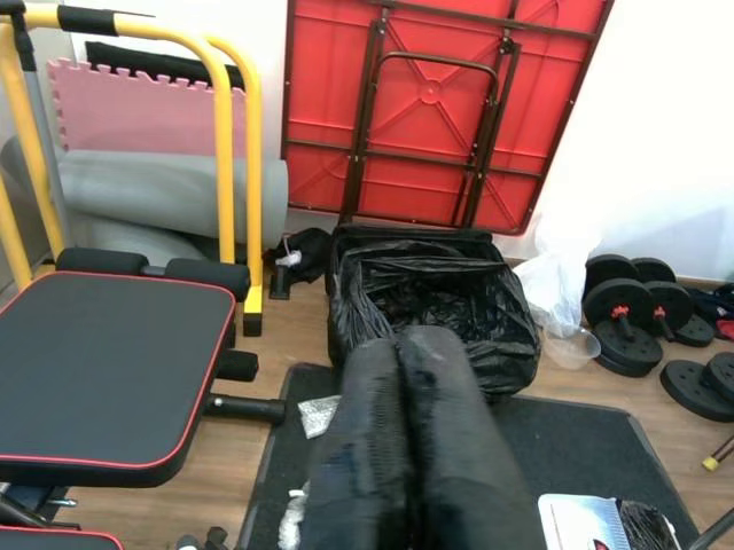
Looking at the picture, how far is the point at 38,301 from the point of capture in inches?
24.76

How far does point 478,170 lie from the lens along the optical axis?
1.433m

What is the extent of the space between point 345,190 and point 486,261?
1.658 ft

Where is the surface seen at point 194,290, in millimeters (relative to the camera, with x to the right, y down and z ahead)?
(-263, 25, 688)

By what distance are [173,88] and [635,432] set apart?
5.082 ft

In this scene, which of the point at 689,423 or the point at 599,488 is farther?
the point at 689,423

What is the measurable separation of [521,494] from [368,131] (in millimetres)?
1386

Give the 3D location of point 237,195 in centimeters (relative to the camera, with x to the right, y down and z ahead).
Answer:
(-36.0, -21.2, 125.0)

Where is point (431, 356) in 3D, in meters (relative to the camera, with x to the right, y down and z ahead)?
(0.011, 0.015, 0.082)

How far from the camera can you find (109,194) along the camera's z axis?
1125 mm

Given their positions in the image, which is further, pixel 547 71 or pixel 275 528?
pixel 547 71

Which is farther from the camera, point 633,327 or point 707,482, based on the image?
point 633,327

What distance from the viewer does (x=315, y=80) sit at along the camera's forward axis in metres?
1.317

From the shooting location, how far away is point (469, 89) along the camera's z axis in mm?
1341

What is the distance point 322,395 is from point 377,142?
764mm

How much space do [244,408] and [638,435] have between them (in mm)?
981

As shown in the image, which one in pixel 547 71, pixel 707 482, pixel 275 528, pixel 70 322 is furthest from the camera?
pixel 547 71

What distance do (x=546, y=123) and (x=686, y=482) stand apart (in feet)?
3.376

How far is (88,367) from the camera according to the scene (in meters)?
0.550

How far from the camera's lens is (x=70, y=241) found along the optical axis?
1138 millimetres

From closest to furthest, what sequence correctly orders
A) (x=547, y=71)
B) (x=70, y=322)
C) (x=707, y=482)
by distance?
1. (x=70, y=322)
2. (x=707, y=482)
3. (x=547, y=71)

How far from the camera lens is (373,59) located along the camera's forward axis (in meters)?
1.262

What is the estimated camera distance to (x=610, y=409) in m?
1.245
